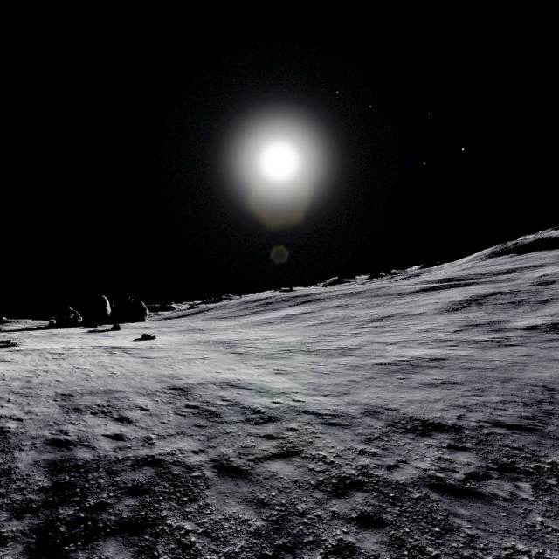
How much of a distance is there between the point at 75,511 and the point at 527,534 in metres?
10.1

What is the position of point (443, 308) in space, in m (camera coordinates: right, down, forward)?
(19.85, 3.55, 33.88)

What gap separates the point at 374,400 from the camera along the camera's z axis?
12.1 m

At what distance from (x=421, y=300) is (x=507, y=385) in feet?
110

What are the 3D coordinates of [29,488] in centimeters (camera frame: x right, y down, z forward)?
(-660, 552, 737)

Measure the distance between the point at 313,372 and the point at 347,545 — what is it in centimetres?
1057

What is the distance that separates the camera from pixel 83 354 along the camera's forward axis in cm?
2170

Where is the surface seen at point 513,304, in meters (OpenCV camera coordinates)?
(25.47, 2.71, 30.47)

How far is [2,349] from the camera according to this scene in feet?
79.9

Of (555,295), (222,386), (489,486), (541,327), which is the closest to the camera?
(489,486)

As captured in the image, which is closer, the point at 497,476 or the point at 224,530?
the point at 224,530

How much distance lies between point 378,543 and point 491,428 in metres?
6.15

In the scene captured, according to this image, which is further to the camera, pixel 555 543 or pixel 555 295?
pixel 555 295

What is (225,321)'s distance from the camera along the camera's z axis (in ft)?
200

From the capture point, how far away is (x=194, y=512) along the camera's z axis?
264 inches

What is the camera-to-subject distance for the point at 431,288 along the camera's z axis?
2317 inches

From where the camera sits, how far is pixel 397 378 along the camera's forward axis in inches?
563

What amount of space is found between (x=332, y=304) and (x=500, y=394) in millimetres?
50205

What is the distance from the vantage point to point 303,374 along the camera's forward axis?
52.9ft

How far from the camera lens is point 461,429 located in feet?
30.9

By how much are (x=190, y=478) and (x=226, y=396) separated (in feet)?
17.2

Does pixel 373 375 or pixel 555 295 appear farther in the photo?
pixel 555 295

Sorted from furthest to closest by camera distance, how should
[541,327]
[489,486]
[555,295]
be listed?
1. [555,295]
2. [541,327]
3. [489,486]
